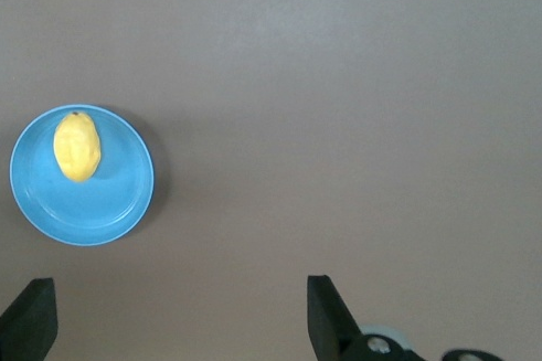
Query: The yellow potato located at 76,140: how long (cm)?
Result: 8 centimetres
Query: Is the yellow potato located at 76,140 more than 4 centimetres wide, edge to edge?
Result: yes
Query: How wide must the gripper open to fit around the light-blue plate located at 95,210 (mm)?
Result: 194 millimetres
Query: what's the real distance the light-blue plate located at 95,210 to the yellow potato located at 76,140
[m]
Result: 0.12 metres
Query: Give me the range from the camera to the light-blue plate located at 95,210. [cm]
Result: 60 centimetres
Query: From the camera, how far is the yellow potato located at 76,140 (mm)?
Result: 532 millimetres
